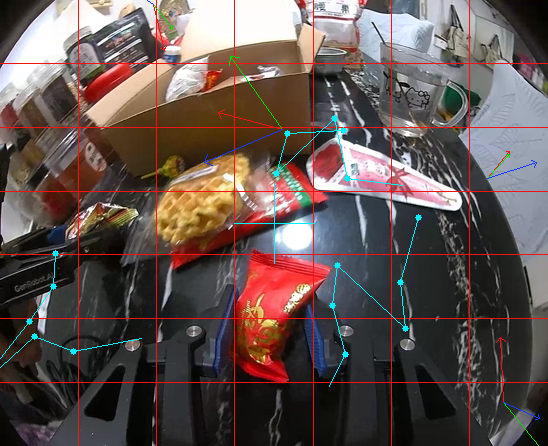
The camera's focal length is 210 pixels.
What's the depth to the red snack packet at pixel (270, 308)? 9.8 cm
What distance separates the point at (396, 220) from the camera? 15.1 cm
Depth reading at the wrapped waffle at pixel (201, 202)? 13.5 cm
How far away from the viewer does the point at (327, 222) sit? 16.1 cm
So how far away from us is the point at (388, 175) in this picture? 16.3 cm
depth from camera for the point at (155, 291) 15.2 cm
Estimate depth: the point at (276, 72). 23.5 cm
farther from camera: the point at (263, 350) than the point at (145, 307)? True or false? false
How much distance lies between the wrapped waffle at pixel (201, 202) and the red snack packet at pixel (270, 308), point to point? 8.2 cm
